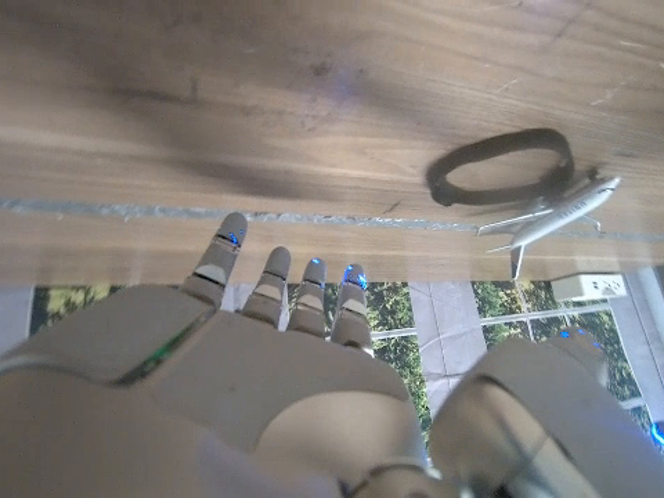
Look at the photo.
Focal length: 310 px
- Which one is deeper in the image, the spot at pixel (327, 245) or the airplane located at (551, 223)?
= spot at pixel (327, 245)
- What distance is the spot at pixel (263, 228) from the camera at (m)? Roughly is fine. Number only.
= 0.29
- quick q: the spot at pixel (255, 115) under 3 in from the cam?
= No
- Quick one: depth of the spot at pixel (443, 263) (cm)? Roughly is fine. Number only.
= 45
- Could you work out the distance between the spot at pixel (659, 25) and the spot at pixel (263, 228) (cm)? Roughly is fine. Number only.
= 27
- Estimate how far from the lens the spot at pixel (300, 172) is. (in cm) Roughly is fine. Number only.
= 21
